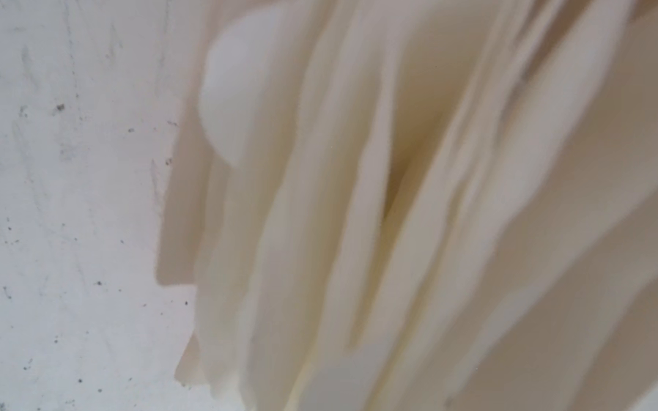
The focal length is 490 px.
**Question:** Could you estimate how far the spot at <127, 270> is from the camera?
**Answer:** About 15.9 centimetres.

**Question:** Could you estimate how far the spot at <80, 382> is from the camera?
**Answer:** About 15.6 centimetres.

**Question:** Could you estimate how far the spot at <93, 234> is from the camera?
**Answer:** About 15.9 centimetres.

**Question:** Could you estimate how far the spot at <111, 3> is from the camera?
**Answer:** About 16.4 centimetres.

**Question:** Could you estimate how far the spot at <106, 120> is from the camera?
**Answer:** About 16.2 centimetres.

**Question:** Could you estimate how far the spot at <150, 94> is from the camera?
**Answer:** About 16.3 centimetres.

